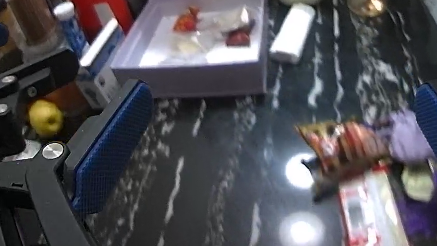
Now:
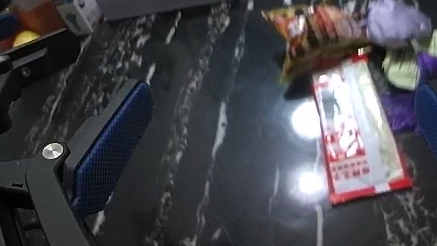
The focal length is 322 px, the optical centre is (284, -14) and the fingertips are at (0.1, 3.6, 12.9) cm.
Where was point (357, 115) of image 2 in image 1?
[378, 223]
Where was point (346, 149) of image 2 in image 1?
out of view
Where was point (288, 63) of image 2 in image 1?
[319, 175]
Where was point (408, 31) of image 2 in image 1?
[426, 152]
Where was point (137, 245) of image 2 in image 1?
out of view
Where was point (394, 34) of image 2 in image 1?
[414, 154]
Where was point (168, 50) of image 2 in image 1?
[195, 143]
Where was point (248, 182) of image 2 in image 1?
out of view
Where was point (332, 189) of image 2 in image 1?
out of view
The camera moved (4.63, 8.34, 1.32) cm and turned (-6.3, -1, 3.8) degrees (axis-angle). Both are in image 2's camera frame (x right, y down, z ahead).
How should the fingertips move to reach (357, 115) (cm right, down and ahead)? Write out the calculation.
Same point in image 1: (378, 223)
Lens distortion: too large to triangulate
Depth ≈ 23.7 cm
Right of the camera ≈ 5.8 cm
Down from the camera ≈ 10.2 cm
Offset = (right, down, depth) − fingertips = (5.8, 10.2, 23.7) − (0.1, 3.6, 12.9) = (5.7, 6.6, 10.8) cm
If I closed now, would that point be between the fingertips? no
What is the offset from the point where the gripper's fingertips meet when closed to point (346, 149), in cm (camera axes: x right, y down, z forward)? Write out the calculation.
Same point in image 1: out of view, so can't triangulate
Depth ≈ 21.6 cm
Right of the camera ≈ 4.7 cm
Down from the camera ≈ 12.1 cm
Offset = (right, down, depth) − fingertips = (4.7, 12.1, 21.6) − (0.1, 3.6, 12.9) = (4.6, 8.5, 8.7) cm
If I closed now, would that point be between the fingertips? no
